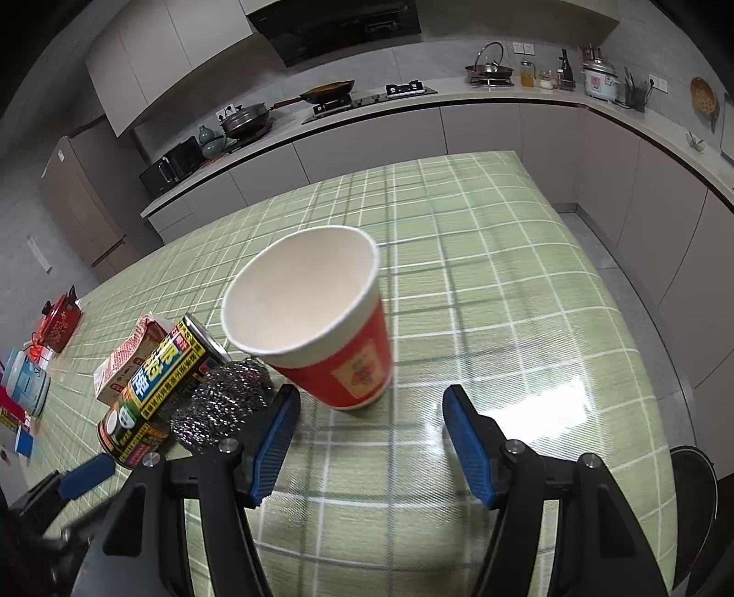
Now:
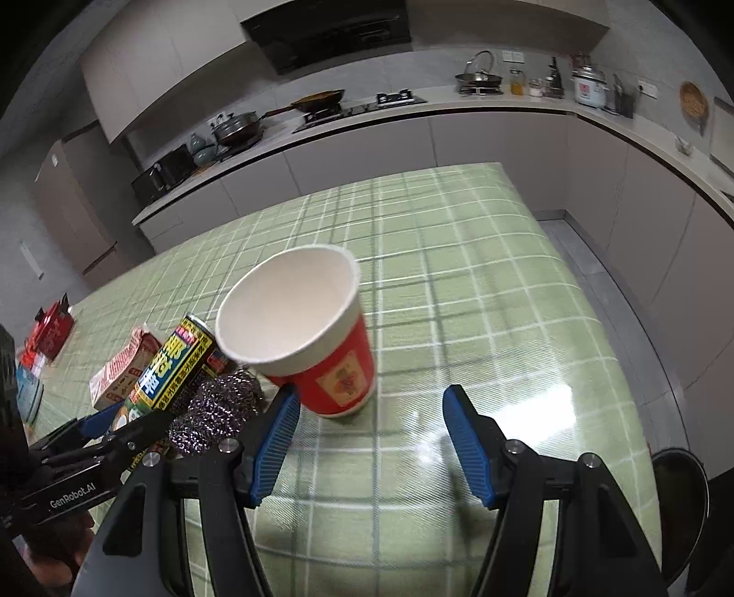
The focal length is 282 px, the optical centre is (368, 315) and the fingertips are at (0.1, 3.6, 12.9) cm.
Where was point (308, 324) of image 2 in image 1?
[323, 310]
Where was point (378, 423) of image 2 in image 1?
[394, 416]
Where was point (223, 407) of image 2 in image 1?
[228, 396]
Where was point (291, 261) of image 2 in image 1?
[306, 243]
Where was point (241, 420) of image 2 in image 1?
[246, 411]
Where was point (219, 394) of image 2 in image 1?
[225, 382]
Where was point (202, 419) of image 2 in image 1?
[205, 409]
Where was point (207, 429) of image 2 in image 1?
[210, 419]
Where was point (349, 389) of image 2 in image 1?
[365, 380]
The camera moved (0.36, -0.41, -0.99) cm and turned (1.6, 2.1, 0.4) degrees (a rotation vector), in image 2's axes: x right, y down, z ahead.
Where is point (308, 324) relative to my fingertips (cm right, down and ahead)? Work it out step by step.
Same point in image 1: (323, 310)
Lens distortion: small
Without the rotation = (323, 310) rotated by (-1.6, -2.1, -0.4) degrees = (312, 318)
Disparity in y = 318 − 324 = -6 px, too small to triangulate
Depth by eye ≈ 13.9 cm
Right of the camera = (x − centre x) × depth ÷ focal length = (308 − 368) × 13.9 ÷ 282 = -3.0 cm
Down from the camera = (y − centre y) × depth ÷ focal length = (324 − 315) × 13.9 ÷ 282 = 0.4 cm
Offset = (right, down, depth) − fingertips = (-3.0, 0.4, 13.9) − (0.1, 3.6, 12.9) = (-3.1, -3.2, 1.0) cm
If I closed now, would that point be between the fingertips? no
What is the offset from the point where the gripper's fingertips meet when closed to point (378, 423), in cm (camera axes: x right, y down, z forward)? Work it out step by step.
Same point in image 1: (394, 416)
Lens distortion: small
Without the rotation = (394, 416) rotated by (-1.6, -2.1, -0.4) degrees = (385, 425)
Disparity in x = 385 − 378 = 7 px, too small to triangulate
Depth by eye ≈ 15.8 cm
Right of the camera ≈ 0.6 cm
Down from the camera ≈ 6.4 cm
Offset = (right, down, depth) − fingertips = (0.6, 6.4, 15.8) − (0.1, 3.6, 12.9) = (0.5, 2.8, 2.9) cm
If I closed now, would that point be between the fingertips? no
